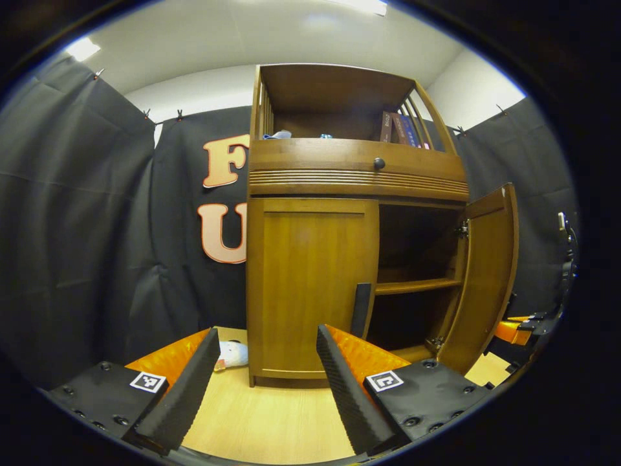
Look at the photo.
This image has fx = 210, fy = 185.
Distance from camera to the surface at (x=309, y=383): does it exceed 900 mm? -> No
Distance from camera to the surface at (x=294, y=142): does it exceed 770 mm? -> No
Distance from camera to the surface at (x=310, y=361): does it exceed 180 mm? -> Yes
Distance from camera to the surface at (x=293, y=209): does it exceed 700 mm? -> No
Distance from camera to the surface at (x=152, y=160): does it exceed 400 mm? -> Yes
How far back from the lens is the surface at (x=176, y=101)? -> 943 mm
Find the depth of the surface at (x=343, y=375). -> 82 mm
How far does the surface at (x=176, y=101) sit from the surface at (x=293, y=209)? -> 1419 mm
